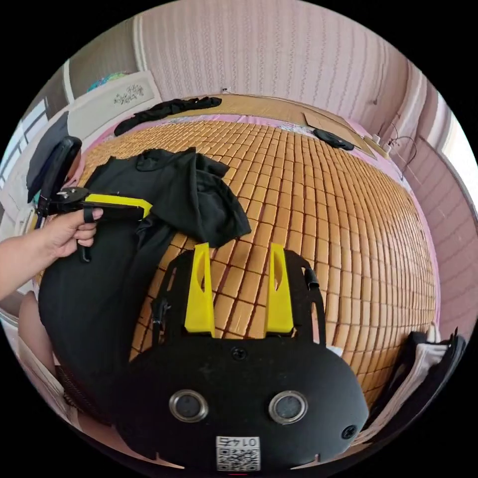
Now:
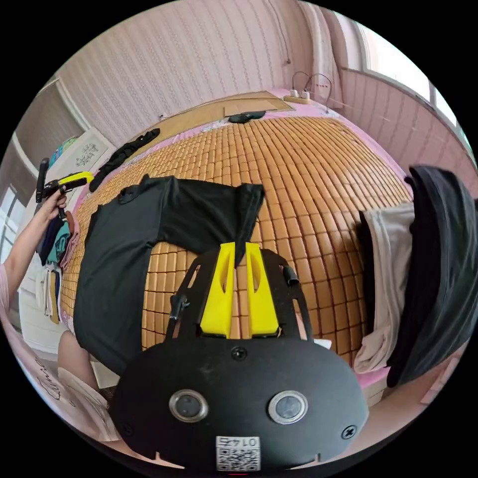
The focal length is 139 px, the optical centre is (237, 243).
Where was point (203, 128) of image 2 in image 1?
[281, 124]
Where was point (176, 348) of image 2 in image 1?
on the gripper
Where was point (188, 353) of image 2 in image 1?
on the gripper
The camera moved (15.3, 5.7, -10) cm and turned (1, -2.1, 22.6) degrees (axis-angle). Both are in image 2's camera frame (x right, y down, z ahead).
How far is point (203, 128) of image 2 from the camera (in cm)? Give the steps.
In image 1: (281, 124)
Lens distortion: too large to triangulate
Depth ≈ 54.9 cm
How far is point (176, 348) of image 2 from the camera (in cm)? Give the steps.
In image 1: it moves with the camera, so can't triangulate
Depth ≈ 4.3 cm
